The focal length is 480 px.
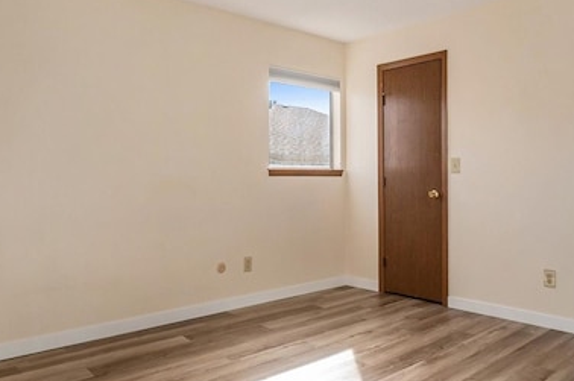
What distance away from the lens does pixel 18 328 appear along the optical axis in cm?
296

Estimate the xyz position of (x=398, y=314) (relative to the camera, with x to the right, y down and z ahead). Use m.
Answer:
(0.87, 0.97, 3.73)

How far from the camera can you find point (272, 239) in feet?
13.8

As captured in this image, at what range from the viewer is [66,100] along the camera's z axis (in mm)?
3117

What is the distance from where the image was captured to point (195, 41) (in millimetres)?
3715

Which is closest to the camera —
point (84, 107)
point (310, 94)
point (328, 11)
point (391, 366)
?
point (391, 366)

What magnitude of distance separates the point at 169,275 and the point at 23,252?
99 cm

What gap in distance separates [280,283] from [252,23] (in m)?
2.24

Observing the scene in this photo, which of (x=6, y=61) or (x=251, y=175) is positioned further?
(x=251, y=175)

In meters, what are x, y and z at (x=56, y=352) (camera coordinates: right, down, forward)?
(-1.40, 0.99, 3.01)

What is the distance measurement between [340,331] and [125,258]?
157 cm

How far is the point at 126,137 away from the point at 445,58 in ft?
8.43

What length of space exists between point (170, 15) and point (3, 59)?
3.86ft

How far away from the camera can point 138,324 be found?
345 cm

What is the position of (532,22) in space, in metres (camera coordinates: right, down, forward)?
(1.76, -1.20, 3.39)

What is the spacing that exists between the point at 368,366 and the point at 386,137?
2332mm

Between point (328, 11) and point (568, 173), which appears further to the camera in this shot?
point (328, 11)

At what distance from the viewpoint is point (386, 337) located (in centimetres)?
319

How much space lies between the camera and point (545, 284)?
336 centimetres

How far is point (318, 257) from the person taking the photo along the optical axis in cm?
458

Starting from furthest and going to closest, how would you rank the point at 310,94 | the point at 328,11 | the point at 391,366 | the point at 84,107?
the point at 310,94 > the point at 328,11 > the point at 84,107 > the point at 391,366

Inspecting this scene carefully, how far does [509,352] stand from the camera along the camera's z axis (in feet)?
9.37

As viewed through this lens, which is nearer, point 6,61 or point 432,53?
point 6,61
